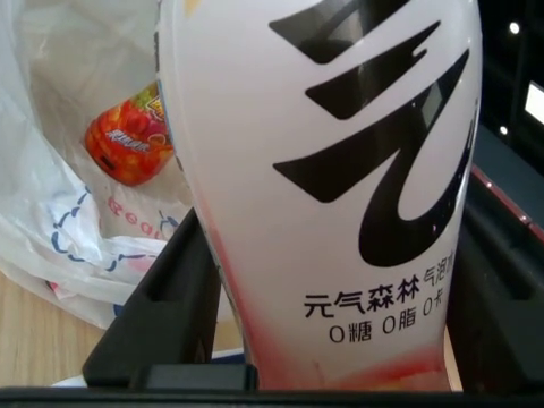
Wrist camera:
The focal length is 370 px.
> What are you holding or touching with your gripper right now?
A white and pinkish-red drink bottle with Chinese writing is between your gripper's black fingers.
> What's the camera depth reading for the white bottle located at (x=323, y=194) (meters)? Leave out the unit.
0.063
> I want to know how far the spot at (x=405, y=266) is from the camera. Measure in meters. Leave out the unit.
0.071
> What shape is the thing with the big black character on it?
Rounded and tapering towards the bottom
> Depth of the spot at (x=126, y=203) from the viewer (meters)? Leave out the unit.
0.311
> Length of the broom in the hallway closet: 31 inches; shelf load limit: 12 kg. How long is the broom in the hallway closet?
31 inches
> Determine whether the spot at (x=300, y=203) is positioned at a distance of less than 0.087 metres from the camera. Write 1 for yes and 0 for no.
1
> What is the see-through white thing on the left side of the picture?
It is a plastic bag with some printing on it.
